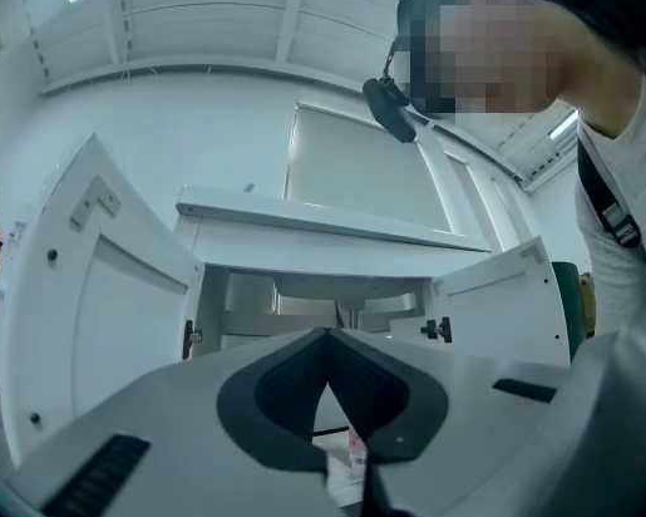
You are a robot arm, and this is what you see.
Prompt: Can you tell me whether point <312, 167> or point <181, 196> is closer to the camera?
A) point <181, 196>
B) point <312, 167>
Response: A)

Prompt: Length of the straight line joining point <413, 182> and point <181, 196>?
A) 1.4 feet
B) 12.9 feet
C) 6.2 feet
D) 3.0 feet
Response: C)

Prompt: Point <413, 182> is how far from the camera?
A) 1.2 feet
B) 2.5 feet
C) 5.4 feet
D) 0.6 feet
Response: C)

Prompt: Distance between point <314, 196> and point <343, 156> please
A) 1.0 feet
B) 1.8 feet
C) 0.6 feet
Response: B)

